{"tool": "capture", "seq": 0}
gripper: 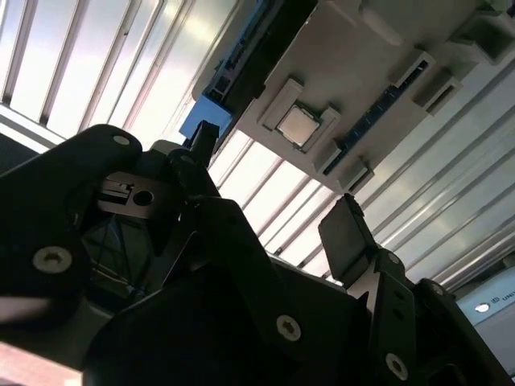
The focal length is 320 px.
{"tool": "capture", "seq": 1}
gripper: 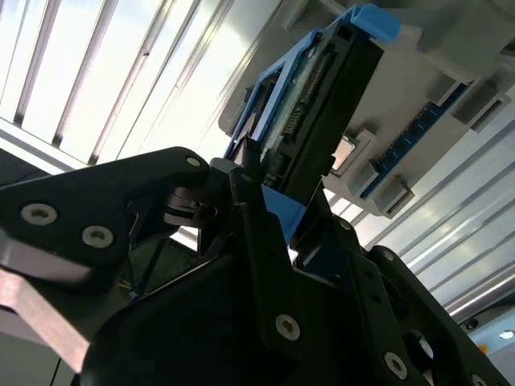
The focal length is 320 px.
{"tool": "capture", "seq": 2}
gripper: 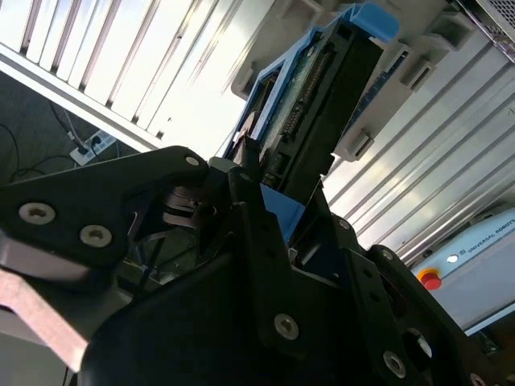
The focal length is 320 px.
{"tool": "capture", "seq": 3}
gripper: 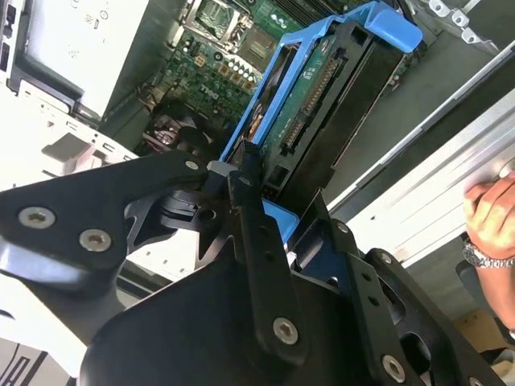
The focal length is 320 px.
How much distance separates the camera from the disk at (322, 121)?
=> around 12.6 cm
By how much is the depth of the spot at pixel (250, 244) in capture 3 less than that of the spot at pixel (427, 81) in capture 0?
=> 21.5 cm
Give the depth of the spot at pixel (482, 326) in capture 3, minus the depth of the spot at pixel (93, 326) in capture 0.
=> 188.8 cm
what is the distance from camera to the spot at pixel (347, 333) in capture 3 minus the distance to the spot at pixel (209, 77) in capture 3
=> around -33.1 cm
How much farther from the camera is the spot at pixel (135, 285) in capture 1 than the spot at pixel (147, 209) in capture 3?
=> 114.3 cm
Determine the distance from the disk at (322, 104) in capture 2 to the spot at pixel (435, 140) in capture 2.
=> around 39.7 cm
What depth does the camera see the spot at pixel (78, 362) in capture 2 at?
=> around 6.1 cm
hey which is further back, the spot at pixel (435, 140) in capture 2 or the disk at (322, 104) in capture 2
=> the spot at pixel (435, 140) in capture 2
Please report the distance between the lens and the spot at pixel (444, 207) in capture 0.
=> around 38.6 cm
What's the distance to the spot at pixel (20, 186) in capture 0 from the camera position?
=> around 7.0 cm
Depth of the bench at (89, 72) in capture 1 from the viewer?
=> around 29.5 cm
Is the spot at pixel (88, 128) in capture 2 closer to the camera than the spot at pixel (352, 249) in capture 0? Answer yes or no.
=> no
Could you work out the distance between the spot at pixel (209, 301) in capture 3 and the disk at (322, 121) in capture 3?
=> around 8.3 cm
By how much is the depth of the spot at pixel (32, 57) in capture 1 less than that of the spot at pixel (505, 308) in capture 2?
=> 29.2 cm
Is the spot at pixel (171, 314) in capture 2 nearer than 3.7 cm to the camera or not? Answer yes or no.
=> no
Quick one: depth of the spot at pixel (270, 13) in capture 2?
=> around 38.0 cm
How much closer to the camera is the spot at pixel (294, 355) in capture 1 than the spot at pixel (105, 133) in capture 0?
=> 3.8 cm
